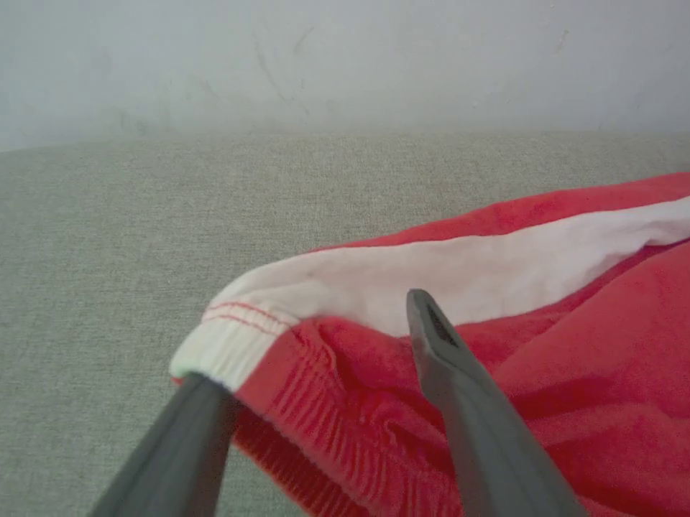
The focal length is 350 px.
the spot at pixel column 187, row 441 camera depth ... 6.1 centimeters.
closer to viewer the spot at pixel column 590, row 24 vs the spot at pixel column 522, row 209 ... The spot at pixel column 522, row 209.
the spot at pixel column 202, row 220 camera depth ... 19.5 centimeters.
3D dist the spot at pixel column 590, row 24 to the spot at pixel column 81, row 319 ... 42.7 centimeters.
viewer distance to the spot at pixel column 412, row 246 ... 16.1 centimeters.
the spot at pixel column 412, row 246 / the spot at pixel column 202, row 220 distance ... 11.6 centimeters.
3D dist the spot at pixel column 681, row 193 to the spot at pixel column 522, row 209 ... 9.2 centimeters.
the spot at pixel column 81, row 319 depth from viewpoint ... 16.1 centimeters.
